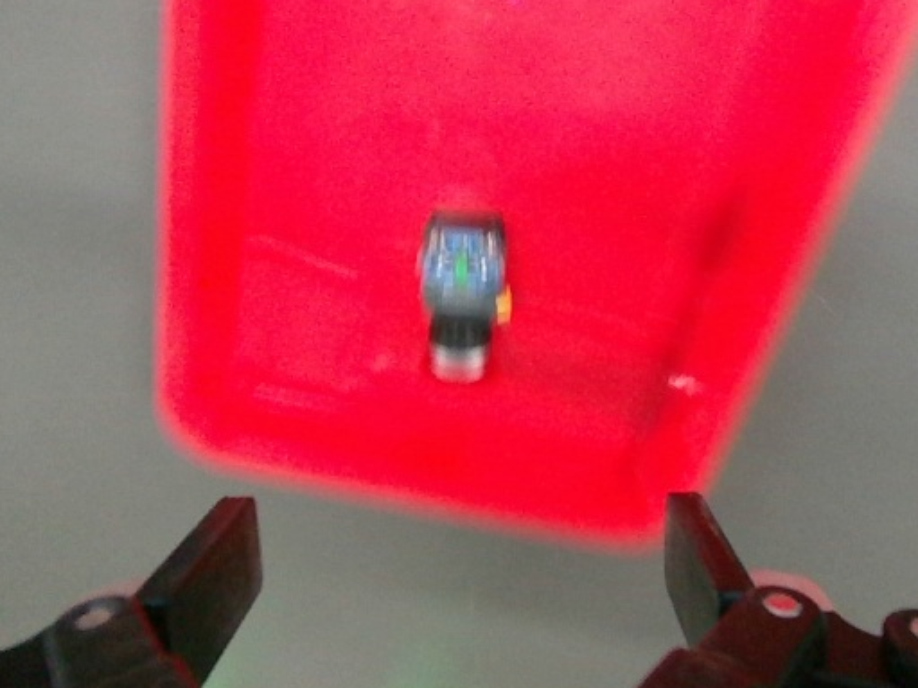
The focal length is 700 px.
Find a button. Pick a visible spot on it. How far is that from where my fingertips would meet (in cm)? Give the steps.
Where the fingertips would meet: pixel (464, 540), depth ≈ 16.4 cm
Button: pixel (462, 290), depth ≈ 28.5 cm
Forward = object depth - fingertip depth = 28.5 - 16.4 = 12.1 cm
Right of the fingertips ≈ -0.8 cm
Down from the fingertips ≈ -5.7 cm
Total distance = sqrt(forward^2 + right^2 + down^2) = sqrt(12.1^2 + (-0.8)^2 + (-5.7)^2) = 13.4 cm
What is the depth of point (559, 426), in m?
0.354
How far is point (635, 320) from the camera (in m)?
0.327
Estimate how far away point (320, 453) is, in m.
0.346
